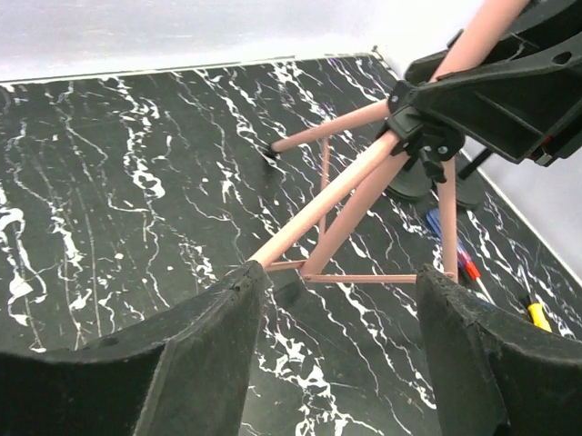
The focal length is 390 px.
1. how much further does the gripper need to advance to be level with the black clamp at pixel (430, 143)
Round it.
Approximately 4 inches.
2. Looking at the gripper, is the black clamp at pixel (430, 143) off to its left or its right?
Right.
